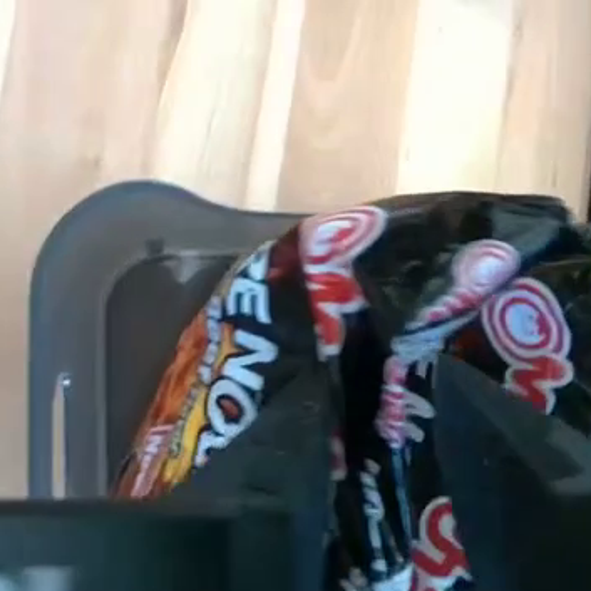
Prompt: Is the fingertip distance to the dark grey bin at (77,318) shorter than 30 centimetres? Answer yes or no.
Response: yes

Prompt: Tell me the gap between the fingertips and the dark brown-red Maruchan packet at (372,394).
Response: 0.7 centimetres away.

